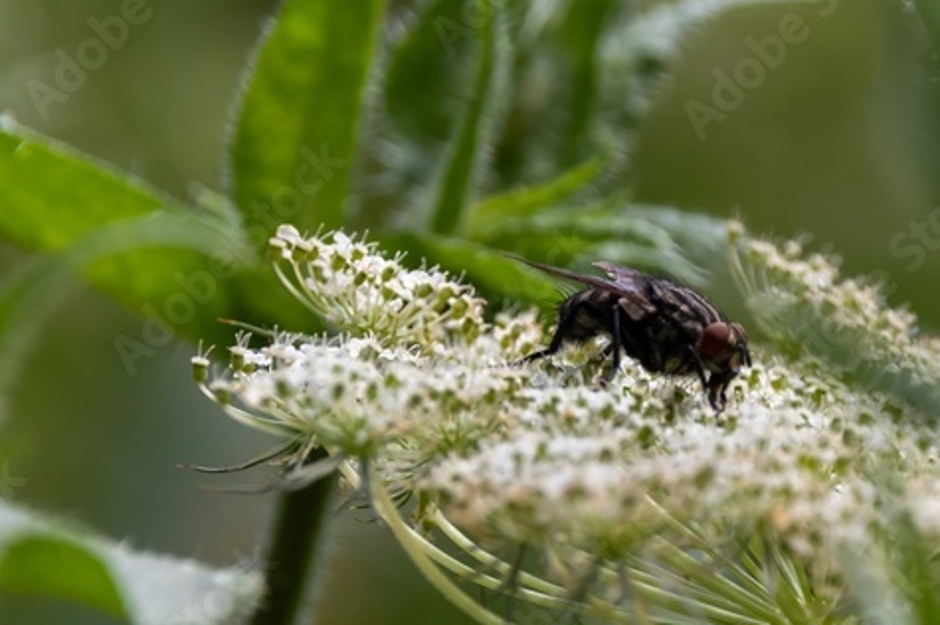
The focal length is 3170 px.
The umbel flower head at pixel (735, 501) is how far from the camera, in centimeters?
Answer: 13.7 cm
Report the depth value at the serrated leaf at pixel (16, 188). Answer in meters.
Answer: 0.155 m
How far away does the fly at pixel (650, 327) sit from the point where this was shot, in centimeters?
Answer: 15.6 cm
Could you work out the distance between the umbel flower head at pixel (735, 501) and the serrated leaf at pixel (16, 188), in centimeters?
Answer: 4.2 cm
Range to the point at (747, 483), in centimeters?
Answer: 13.7 cm
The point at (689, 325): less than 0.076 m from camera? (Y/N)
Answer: N
